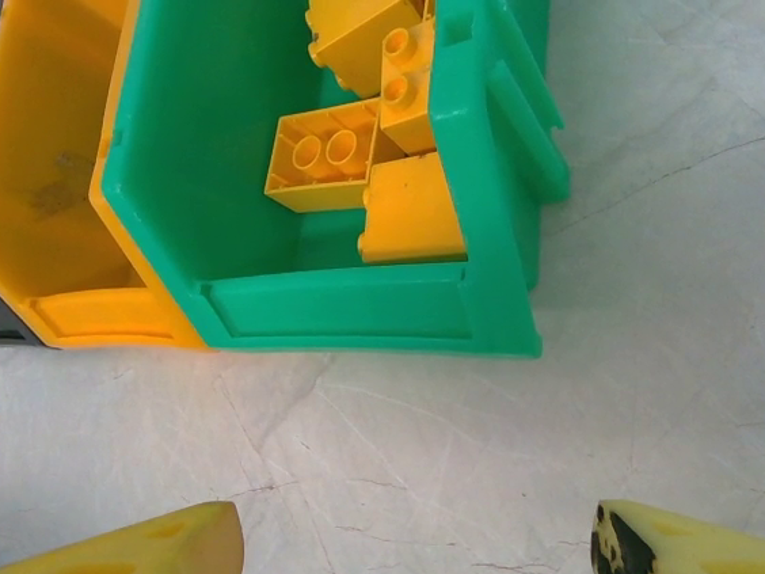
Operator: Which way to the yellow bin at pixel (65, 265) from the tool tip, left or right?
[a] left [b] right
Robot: [a]
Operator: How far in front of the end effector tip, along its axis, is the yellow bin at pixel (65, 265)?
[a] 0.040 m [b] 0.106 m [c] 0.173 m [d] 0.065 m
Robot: [c]
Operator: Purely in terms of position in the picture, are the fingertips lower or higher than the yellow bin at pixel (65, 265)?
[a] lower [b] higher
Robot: [a]
